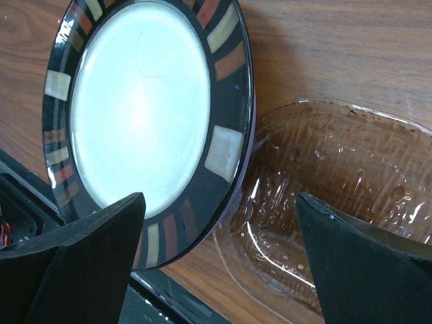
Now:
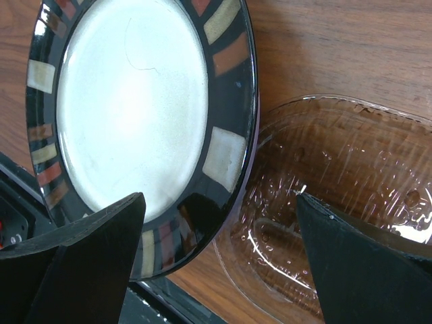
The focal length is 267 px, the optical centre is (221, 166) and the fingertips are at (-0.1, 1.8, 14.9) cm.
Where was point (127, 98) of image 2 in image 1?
[136, 104]
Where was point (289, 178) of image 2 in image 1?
[285, 177]
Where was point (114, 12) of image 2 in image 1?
[127, 27]
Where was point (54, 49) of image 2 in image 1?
[70, 60]
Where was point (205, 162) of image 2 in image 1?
[207, 158]
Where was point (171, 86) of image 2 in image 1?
[176, 91]
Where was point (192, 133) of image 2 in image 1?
[196, 133]
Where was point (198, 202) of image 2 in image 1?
[200, 195]
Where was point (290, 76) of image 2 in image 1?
[285, 83]
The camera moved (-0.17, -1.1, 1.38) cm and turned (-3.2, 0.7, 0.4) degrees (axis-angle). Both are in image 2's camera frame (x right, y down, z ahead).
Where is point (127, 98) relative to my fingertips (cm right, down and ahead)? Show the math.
Same point in image 1: (136, 104)
Lens distortion: small
With the camera's turn undone = (136, 104) rotated by (3.2, -0.7, -0.4) degrees = (131, 88)
Parallax in y = 88 - 98 = -10 px
Pixels from centre = 88 - 166 = -78 px
Depth = (focal length × move down - pixels from centre × move ahead) / parallax = (267 × (-1.1) - (-78) × 1.38) / (-10) = (-293.7 - (-107.64)) / (-10) = -186.06 / (-10) = 18.6 cm
Right of the camera = (x - centre x) × depth / focal length = (127 - 221) × 18.6 / 267 = -6.5 cm
Down from the camera = (y - centre y) × depth / focal length = (98 - 166) × 18.6 / 267 = -4.7 cm
From the fingertips = (right, down, depth) - fingertips = (-6.5, -4.7, 18.6) - (-0.1, 1.8, 14.9) = (-6.4, -6.5, 3.7) cm
Between the fingers? no
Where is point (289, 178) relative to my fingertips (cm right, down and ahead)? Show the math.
Same point in image 1: (285, 177)
Lens distortion: small
With the camera's turn undone = (285, 177) rotated by (3.2, -0.7, -0.4) degrees = (282, 162)
Parallax in y = 162 - 178 = -16 px
Pixels from centre = 162 - 166 = -4 px
Depth = (focal length × move down - pixels from centre × move ahead) / parallax = (267 × (-1.1) - (-4) × 1.38) / (-16) = (-293.7 - (-5.52)) / (-16) = -288.18 / (-16) = 18.0 cm
Right of the camera = (x - centre x) × depth / focal length = (289 - 221) × 18.0 / 267 = 4.6 cm
Down from the camera = (y - centre y) × depth / focal length = (178 - 166) × 18.0 / 267 = 0.8 cm
From the fingertips = (right, down, depth) - fingertips = (4.6, 0.8, 18.0) - (-0.1, 1.8, 14.9) = (4.7, -1.0, 3.1) cm
Between the fingers? no
